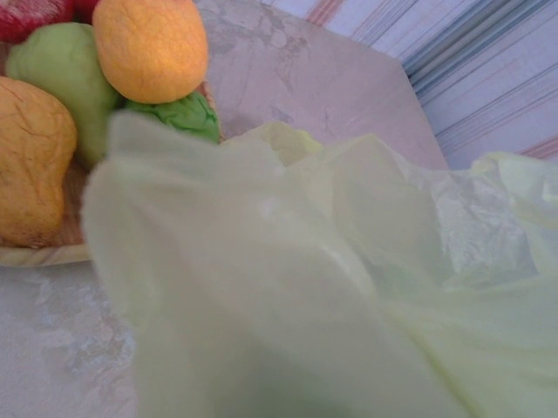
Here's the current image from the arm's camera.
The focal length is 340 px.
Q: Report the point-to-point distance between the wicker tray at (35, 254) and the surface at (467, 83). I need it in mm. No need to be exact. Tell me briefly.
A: Around 719mm, point to point.
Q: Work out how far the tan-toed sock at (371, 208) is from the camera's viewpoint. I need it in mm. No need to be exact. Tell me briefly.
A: This photo doesn't show any tan-toed sock.
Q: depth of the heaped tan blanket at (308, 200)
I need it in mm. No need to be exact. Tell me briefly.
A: I don't see a heaped tan blanket.
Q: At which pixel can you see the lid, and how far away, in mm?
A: I can't find the lid in this picture.
